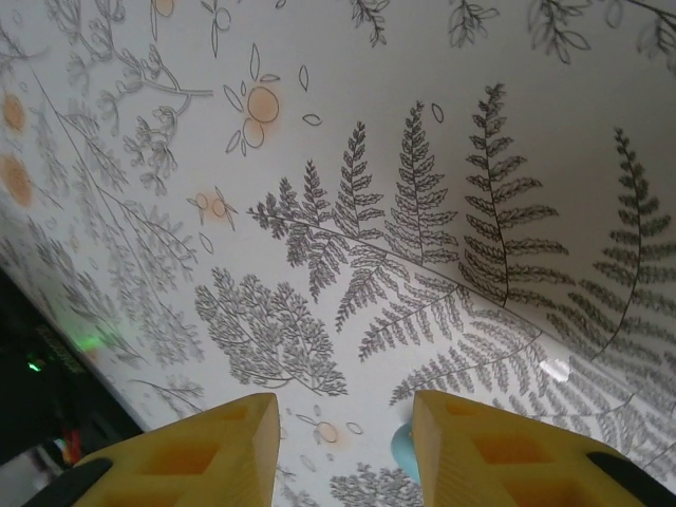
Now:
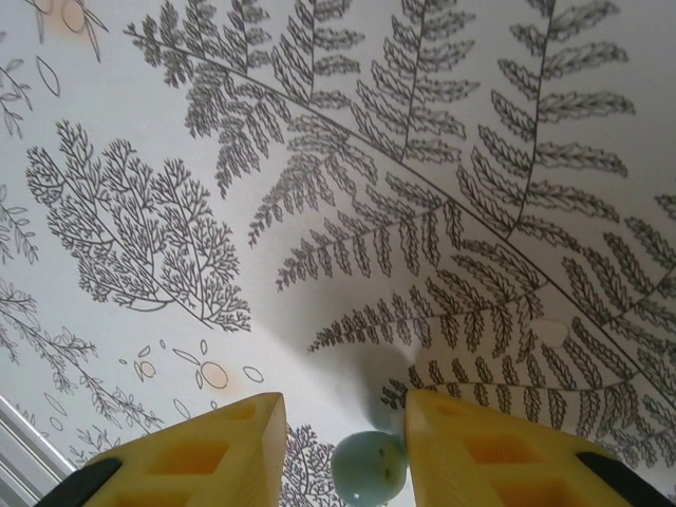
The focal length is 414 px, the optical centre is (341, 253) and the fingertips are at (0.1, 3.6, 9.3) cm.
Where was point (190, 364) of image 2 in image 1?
[309, 425]
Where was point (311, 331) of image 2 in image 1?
[388, 389]
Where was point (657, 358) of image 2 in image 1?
[643, 381]
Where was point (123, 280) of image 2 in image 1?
[258, 367]
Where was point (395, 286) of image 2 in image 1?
[438, 349]
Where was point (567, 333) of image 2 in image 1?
[569, 369]
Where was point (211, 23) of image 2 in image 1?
[295, 201]
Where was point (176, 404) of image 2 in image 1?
[303, 458]
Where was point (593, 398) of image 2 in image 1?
[607, 420]
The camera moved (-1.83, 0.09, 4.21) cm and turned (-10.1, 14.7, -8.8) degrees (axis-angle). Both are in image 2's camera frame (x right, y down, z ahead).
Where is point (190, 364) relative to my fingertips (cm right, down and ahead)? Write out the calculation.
Same point in image 1: (309, 425)
Lens distortion: small
Without the rotation = (309, 425) rotated by (10.1, -14.7, 8.8) degrees = (181, 337)
Parallax in y = 337 − 364 = -27 px
Pixels from centre = 337 − 253 = 84 px
Depth = (focal length × move down − pixels from centre × move ahead) ÷ parallax = (414 × 0.09 − 84 × 4.21) ÷ (-27) = (37.26 − 353.64) ÷ (-27) = -316.38 ÷ (-27) = 11.7 cm
Right of the camera = (x − centre x) × depth ÷ focal length = (190 − 341) × 11.7 ÷ 414 = -4.3 cm
Down from the camera = (y − centre y) × depth ÷ focal length = (364 − 253) × 11.7 ÷ 414 = 3.1 cm
Offset = (right, down, depth) − fingertips = (-4.3, 3.1, 11.7) − (0.1, 3.6, 9.3) = (-4.4, -0.5, 2.4) cm
Would closing now pinch that exact spot? no
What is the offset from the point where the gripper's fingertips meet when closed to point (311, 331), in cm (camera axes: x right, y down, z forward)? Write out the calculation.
Same point in image 1: (388, 389)
Lens distortion: small
Without the rotation = (388, 389) rotated by (10.1, -14.7, 8.8) degrees = (266, 310)
Parallax in x = 266 − 311 = -45 px
Pixels from centre = 266 − 341 = -75 px
Depth = (focal length × move right − pixels from centre × move ahead) ÷ parallax = (414 × (-1.83) − (-75) × 4.21) ÷ (-45) = (-757.62 − (-315.75)) ÷ (-45) = -441.87 ÷ (-45) = 9.8 cm
Right of the camera = (x − centre x) × depth ÷ focal length = (311 − 341) × 9.8 ÷ 414 = -0.7 cm
Down from the camera = (y − centre y) × depth ÷ focal length = (331 − 253) × 9.8 ÷ 414 = 1.8 cm
Offset = (right, down, depth) − fingertips = (-0.7, 1.8, 9.8) − (0.1, 3.6, 9.3) = (-0.8, -1.8, 0.5) cm
Would closing now pinch that exact spot? maybe
